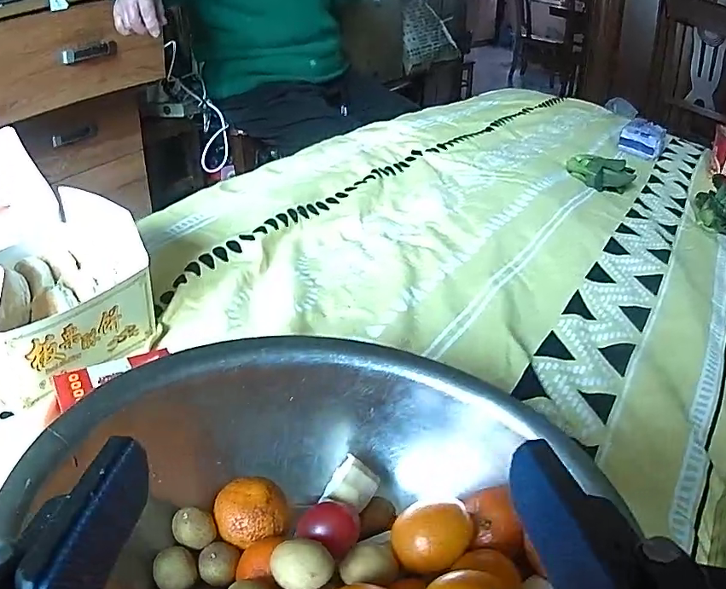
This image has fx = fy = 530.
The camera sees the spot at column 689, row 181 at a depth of 0.82 meters.
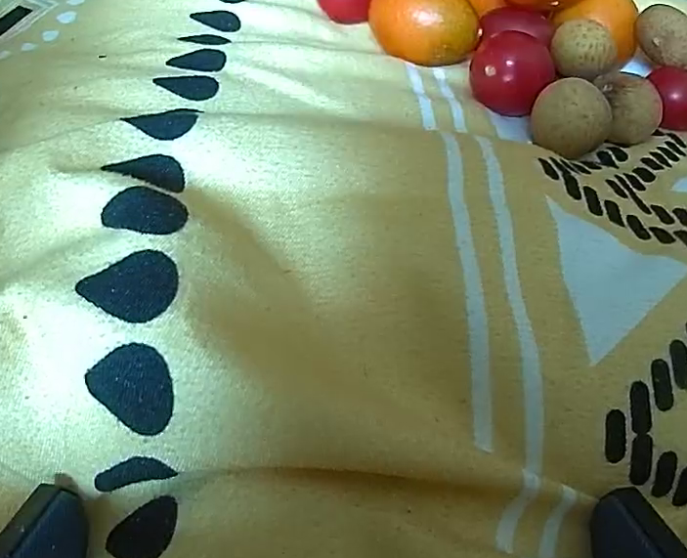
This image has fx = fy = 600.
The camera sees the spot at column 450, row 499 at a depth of 0.09 meters.
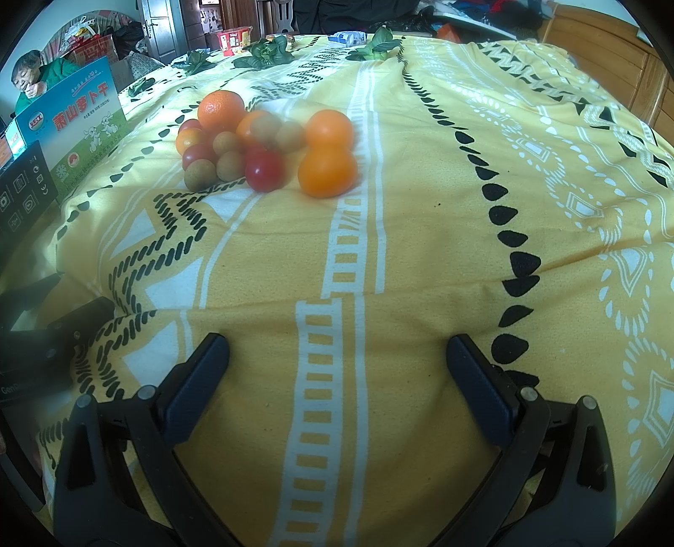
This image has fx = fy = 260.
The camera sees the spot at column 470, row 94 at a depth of 0.26 meters.
